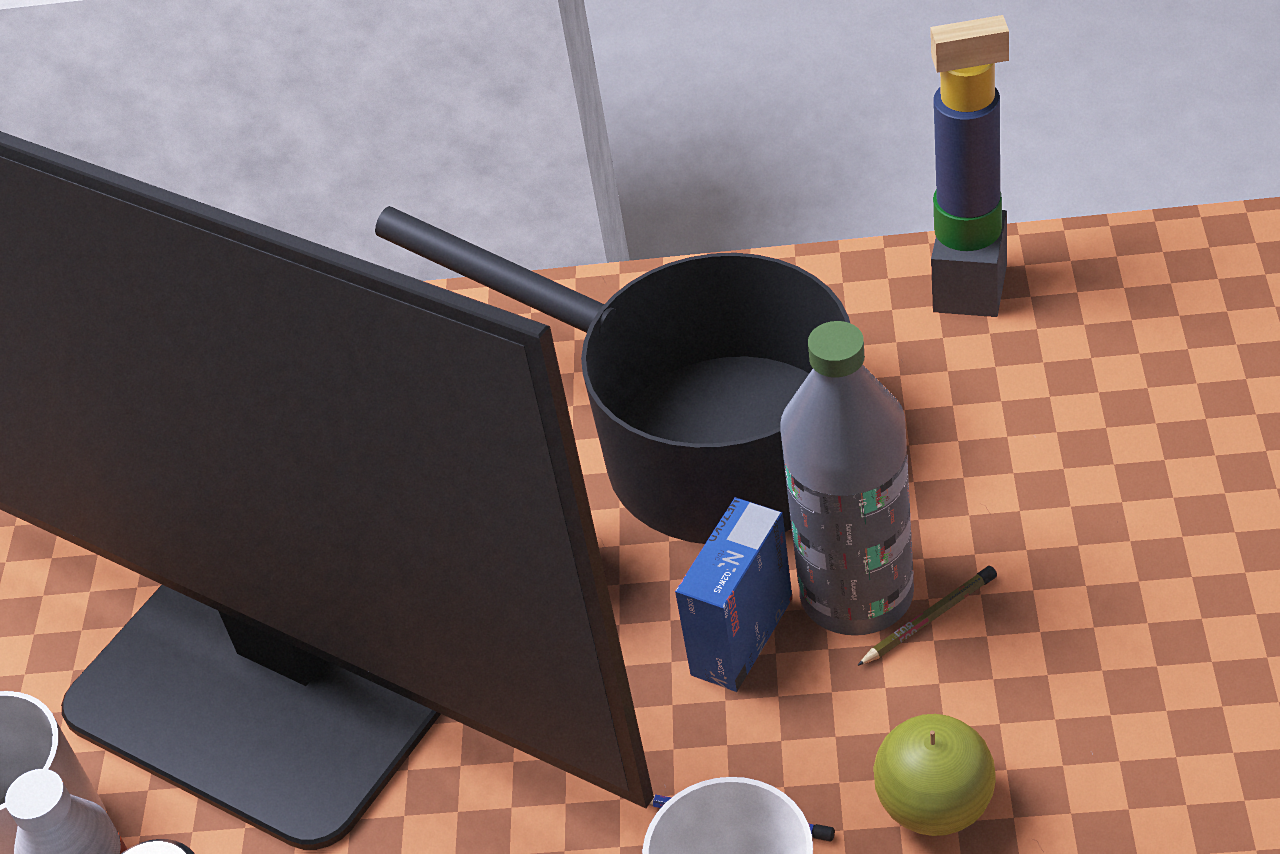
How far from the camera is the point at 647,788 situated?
44.24 inches

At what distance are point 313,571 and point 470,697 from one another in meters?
0.109

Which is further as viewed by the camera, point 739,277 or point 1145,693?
point 739,277

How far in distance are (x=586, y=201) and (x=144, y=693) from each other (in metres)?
1.230

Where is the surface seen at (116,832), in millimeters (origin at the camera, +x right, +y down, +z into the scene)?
(-279, 216, 1137)

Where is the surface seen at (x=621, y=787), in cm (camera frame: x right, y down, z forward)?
(-1.0, 19.1, 112.8)

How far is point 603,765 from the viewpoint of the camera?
1.121 meters

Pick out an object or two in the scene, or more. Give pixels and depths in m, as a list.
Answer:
- pot [674,370]: 1.446 m
- bottle [848,489]: 1.184 m

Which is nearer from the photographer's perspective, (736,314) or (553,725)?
(553,725)

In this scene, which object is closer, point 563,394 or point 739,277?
point 563,394

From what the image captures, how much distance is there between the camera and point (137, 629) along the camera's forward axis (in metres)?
1.343

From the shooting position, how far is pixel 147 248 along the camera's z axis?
3.279 feet

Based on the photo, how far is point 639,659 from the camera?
1290mm

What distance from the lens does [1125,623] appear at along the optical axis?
126.3cm

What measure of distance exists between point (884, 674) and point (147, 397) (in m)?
0.457

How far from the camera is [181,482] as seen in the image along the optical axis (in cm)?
116.2

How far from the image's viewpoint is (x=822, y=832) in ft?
3.885

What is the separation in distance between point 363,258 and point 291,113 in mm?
224
